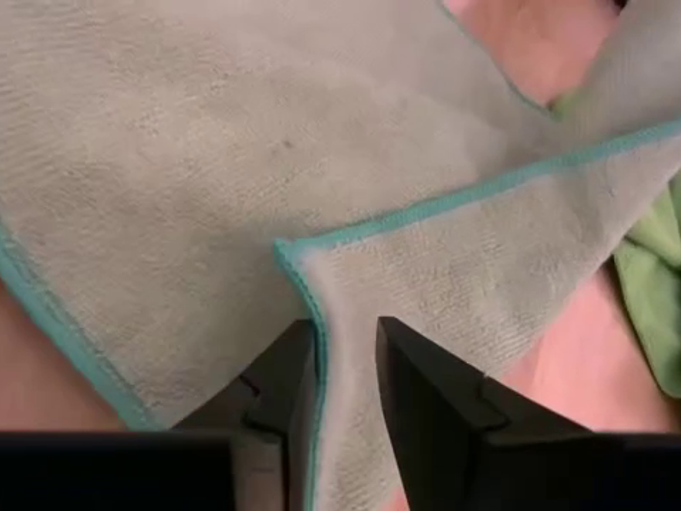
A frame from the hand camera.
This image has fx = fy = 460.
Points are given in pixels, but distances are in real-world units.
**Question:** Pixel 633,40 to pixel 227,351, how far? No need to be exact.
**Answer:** The distance of pixel 633,40 from pixel 227,351 is about 8 in.

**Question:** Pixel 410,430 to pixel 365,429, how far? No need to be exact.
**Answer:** The distance of pixel 410,430 from pixel 365,429 is about 3 in.

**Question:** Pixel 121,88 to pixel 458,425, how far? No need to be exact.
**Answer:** The distance of pixel 121,88 from pixel 458,425 is about 5 in.

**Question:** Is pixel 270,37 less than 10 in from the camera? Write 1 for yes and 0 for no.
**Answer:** 1

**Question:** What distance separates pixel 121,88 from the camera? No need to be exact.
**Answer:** Pixel 121,88 has a depth from the camera of 5 in.

